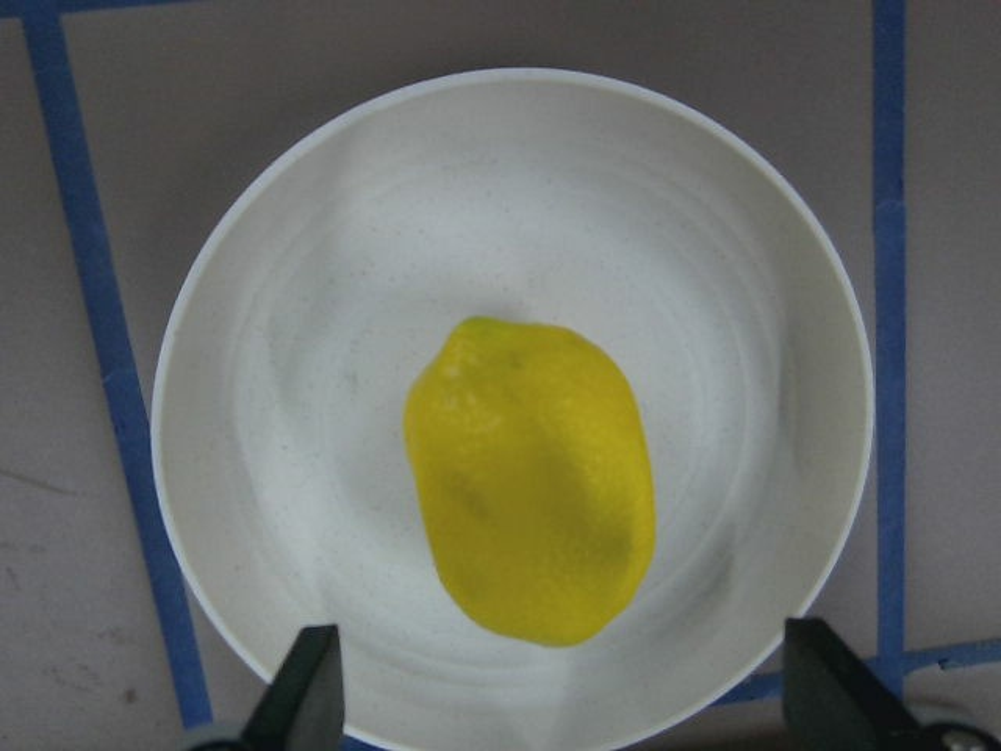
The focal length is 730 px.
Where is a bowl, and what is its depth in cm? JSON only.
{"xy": [579, 202], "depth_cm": 20.8}
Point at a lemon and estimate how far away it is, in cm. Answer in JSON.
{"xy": [526, 445], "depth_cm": 15.9}
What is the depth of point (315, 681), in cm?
12.7
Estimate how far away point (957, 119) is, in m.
0.22
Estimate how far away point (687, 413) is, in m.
0.23
